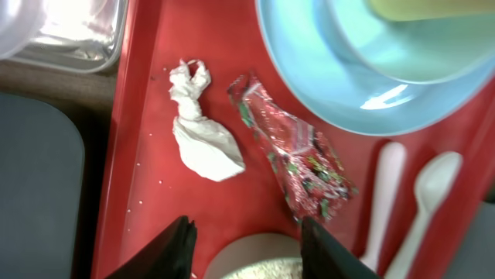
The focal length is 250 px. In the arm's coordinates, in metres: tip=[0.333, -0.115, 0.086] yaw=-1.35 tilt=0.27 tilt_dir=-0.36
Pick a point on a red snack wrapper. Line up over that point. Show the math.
Red snack wrapper: at (319, 189)
Where the gripper would land: (230, 170)
Error right in the image ≈ 0.073 m
Error up in the image ≈ -0.029 m
Image right, in the arm's axes = (cos(yaw), sin(yaw)) = (cos(-1.35), sin(-1.35)) = (0.219, -0.976)
Image up, in the arm's axes = (-sin(yaw), cos(yaw)) = (0.976, 0.219)
Move = error right × image right + error up × image up = 0.073 × (0.219, -0.976) + (-0.029) × (0.976, 0.219) = (-0.012, -0.078) m
Target = tip + move = (0.333, -0.115) + (-0.012, -0.078) = (0.321, -0.193) m
Length of the move = √((-0.012)² + (-0.078)²) = 0.079 m
Already lined up (within 0.02 m)? 0.079 ≥ 0.02, so no
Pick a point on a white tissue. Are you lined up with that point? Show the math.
White tissue: at (210, 153)
Where the gripper would land: (230, 170)
Error right in the image ≈ -0.012 m
Error up in the image ≈ 0.011 m
Image right, in the arm's axes = (cos(yaw), sin(yaw)) = (cos(-1.35), sin(-1.35)) = (0.219, -0.976)
Image up, in the arm's axes = (-sin(yaw), cos(yaw)) = (0.976, 0.219)
Move = error right × image right + error up × image up = -0.012 × (0.219, -0.976) + 0.011 × (0.976, 0.219) = (0.008, 0.014) m
Target = tip + move = (0.333, -0.115) + (0.008, 0.014) = (0.341, -0.101) m
Length of the move = √(0.008² + 0.014²) = 0.016 m
Lined up (within 0.02 m)? 0.016 < 0.02, so yes
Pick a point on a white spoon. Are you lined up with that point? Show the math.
White spoon: at (438, 173)
Where the gripper would land: (230, 170)
Error right in the image ≈ 0.178 m
Error up in the image ≈ -0.019 m
Image right, in the arm's axes = (cos(yaw), sin(yaw)) = (cos(-1.35), sin(-1.35)) = (0.219, -0.976)
Image up, in the arm's axes = (-sin(yaw), cos(yaw)) = (0.976, 0.219)
Move = error right × image right + error up × image up = 0.178 × (0.219, -0.976) + (-0.019) × (0.976, 0.219) = (0.020, -0.178) m
Target = tip + move = (0.333, -0.115) + (0.020, -0.178) = (0.353, -0.293) m
Length of the move = √(0.020² + (-0.178)²) = 0.179 m
Lined up (within 0.02 m)? 0.179 ≥ 0.02, so no
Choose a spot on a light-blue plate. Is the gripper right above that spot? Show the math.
Light-blue plate: at (372, 105)
Where the gripper would land: (230, 170)
Error right in the image ≈ 0.109 m
Error up in the image ≈ 0.038 m
Image right, in the arm's axes = (cos(yaw), sin(yaw)) = (cos(-1.35), sin(-1.35)) = (0.219, -0.976)
Image up, in the arm's axes = (-sin(yaw), cos(yaw)) = (0.976, 0.219)
Move = error right × image right + error up × image up = 0.109 × (0.219, -0.976) + 0.038 × (0.976, 0.219) = (0.061, -0.098) m
Target = tip + move = (0.333, -0.115) + (0.061, -0.098) = (0.394, -0.213) m
Length of the move = √(0.061² + (-0.098)²) = 0.115 m
Lined up (within 0.02 m)? 0.115 ≥ 0.02, so no
